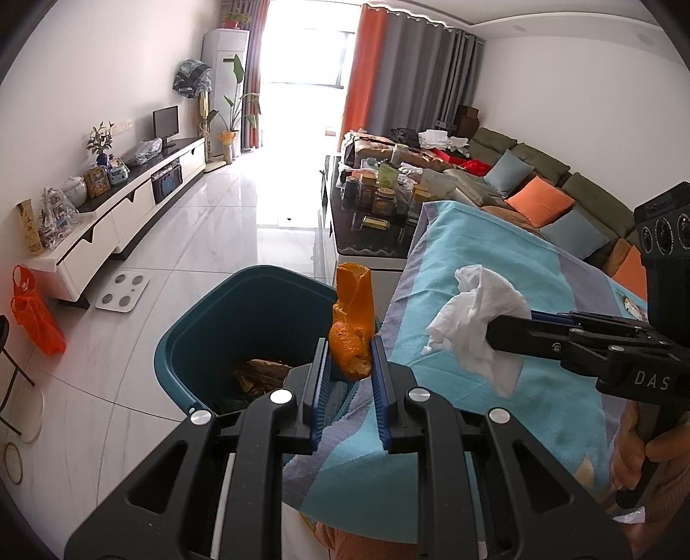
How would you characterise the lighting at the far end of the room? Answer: Very bright and overexposed
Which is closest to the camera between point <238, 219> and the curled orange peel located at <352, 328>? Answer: Measured from the camera, the closer of point <238, 219> and the curled orange peel located at <352, 328> is the curled orange peel located at <352, 328>.
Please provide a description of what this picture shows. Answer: A black two-jawed gripper holds an orange item above a dark teal bin in a living room, while a second gripper at the right holds a crumpled white tissue or cloth.
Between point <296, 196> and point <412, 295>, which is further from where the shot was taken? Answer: Of point <412, 295> and point <296, 196>, the more distant from the viewpoint is point <296, 196>.
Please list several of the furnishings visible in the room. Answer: Sofa, cushions, curtains, low cabinet, potted plant
